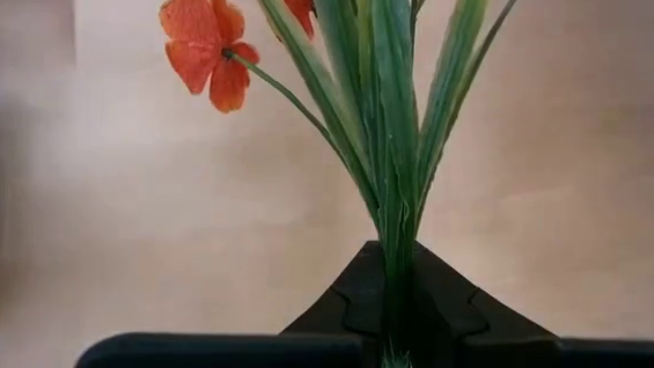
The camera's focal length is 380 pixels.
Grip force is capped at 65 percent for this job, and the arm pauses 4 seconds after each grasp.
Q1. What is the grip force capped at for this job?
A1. 65 percent

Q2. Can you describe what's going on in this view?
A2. Dark gripper jaws at the bottom of the view are holding a bunch of long green leaves and stems with orange-red flowers. Behind it is a plain, blurry surface in a pinkish-beige tone.

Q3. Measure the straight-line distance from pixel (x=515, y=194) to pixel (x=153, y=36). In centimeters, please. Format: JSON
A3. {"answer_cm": 21.5}

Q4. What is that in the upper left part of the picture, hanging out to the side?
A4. An orange-red flower

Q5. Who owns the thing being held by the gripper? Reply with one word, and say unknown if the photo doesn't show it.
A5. Unknown

